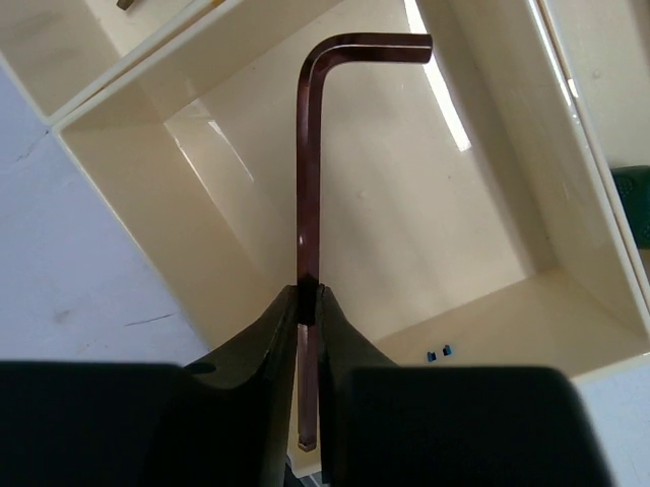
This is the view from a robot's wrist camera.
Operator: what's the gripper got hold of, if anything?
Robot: it's holding a dark l-shaped hex key.
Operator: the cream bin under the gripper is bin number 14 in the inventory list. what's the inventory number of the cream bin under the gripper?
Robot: it's bin number 14.
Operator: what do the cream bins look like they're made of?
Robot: glossy plastic
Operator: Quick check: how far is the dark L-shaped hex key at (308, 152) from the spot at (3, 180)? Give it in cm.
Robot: 19.9
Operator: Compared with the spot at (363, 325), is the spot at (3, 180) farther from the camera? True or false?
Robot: True
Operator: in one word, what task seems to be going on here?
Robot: sorting
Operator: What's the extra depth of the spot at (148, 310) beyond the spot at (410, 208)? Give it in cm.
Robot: 4.1
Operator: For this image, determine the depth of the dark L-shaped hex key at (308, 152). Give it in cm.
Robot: 12.5
